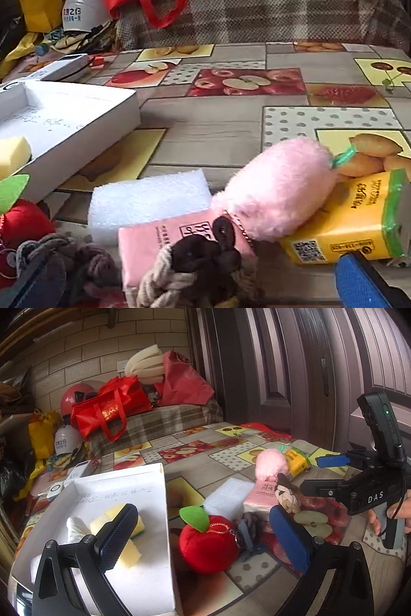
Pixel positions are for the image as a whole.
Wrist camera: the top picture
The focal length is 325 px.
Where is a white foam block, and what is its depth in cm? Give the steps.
Pixel: (145, 202)
Edge pixels: (87, 226), (203, 175)
Apparent span = √((203 − 87)² + (226 − 175)²) = 127 px
True span ≈ 9.4 cm
Depth = focal length × true span ÷ apparent span = 325 × 9.4 ÷ 127 = 24.1 cm
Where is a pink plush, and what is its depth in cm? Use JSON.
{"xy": [278, 186], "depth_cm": 16.0}
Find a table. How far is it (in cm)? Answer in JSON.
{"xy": [309, 108], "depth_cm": 36.9}
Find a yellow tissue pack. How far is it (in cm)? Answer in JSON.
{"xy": [352, 223], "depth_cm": 15.3}
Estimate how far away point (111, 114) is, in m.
0.324
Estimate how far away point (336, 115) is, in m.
0.348
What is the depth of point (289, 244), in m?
0.176
